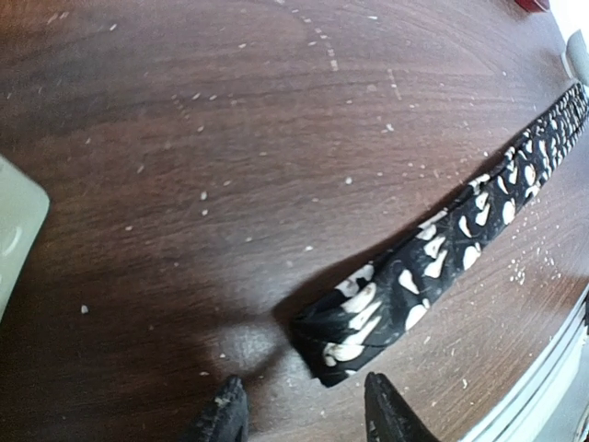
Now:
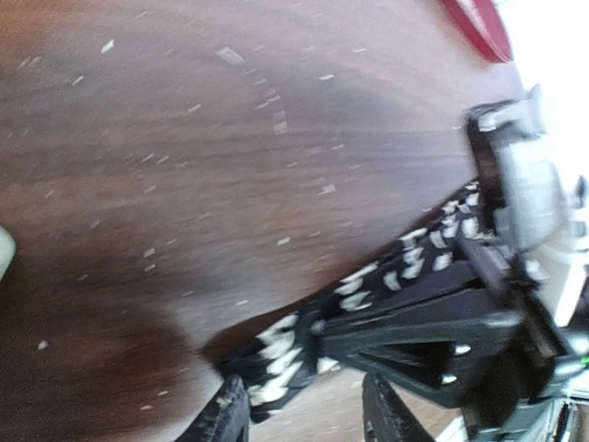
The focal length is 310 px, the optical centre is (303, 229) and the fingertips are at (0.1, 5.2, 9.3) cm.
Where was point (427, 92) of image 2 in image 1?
[473, 37]
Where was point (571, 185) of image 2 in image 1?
out of view
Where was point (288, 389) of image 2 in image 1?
[366, 347]
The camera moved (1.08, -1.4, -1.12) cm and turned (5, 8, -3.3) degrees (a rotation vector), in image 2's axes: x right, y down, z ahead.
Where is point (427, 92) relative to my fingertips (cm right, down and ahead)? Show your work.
Match in image 1: (473, 37)
Lens distortion: too large to triangulate
Estimated depth ≈ 23.7 cm
Right of the camera ≈ 10.8 cm
Down from the camera ≈ -11.9 cm
From the fingertips = (right, down, depth) − fingertips = (10.8, -11.9, 23.7) − (0.1, 5.2, 9.3) = (10.7, -17.1, 14.4) cm
Between the fingers? no
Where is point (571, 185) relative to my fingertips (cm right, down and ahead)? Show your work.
Match in image 1: out of view, so can't triangulate
Estimated depth ≈ 7.9 cm
Right of the camera ≈ 9.3 cm
Down from the camera ≈ -1.5 cm
From the fingertips = (right, down, depth) − fingertips = (9.3, -1.5, 7.9) − (0.1, 5.2, 9.3) = (9.2, -6.7, -1.4) cm
Between the fingers? no
